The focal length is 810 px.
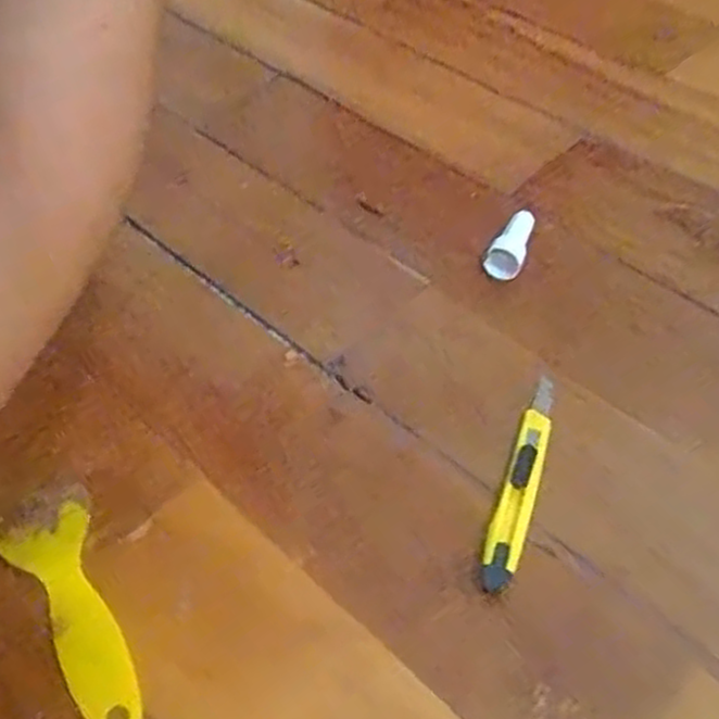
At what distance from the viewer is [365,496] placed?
398 mm

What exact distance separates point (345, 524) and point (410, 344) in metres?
0.120

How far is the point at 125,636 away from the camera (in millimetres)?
358

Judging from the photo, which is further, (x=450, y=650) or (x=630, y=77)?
(x=630, y=77)

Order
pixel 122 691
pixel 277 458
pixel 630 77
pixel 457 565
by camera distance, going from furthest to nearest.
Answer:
pixel 630 77 > pixel 277 458 > pixel 457 565 > pixel 122 691

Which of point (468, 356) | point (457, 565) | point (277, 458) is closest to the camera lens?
point (457, 565)

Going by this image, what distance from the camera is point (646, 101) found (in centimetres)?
57.9

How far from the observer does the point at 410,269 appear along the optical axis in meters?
0.494

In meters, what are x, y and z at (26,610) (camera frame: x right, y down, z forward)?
(-0.151, 0.114, 0.364)

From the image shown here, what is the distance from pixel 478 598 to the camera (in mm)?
366

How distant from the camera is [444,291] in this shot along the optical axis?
0.487 metres

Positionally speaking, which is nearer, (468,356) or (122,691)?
(122,691)

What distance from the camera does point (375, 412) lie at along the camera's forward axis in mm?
431

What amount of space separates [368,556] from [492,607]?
6.0 centimetres

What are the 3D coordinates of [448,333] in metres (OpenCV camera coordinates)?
(0.051, -0.014, 0.468)

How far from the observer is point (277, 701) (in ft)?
1.111

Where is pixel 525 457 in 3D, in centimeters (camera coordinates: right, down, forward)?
(8.2, 4.9, 40.4)

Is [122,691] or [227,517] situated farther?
[227,517]

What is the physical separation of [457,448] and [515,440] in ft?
0.095

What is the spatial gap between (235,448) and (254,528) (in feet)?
0.159

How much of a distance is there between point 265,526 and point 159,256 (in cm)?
20.0

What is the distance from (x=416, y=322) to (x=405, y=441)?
0.281 ft

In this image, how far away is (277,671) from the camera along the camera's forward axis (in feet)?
1.137
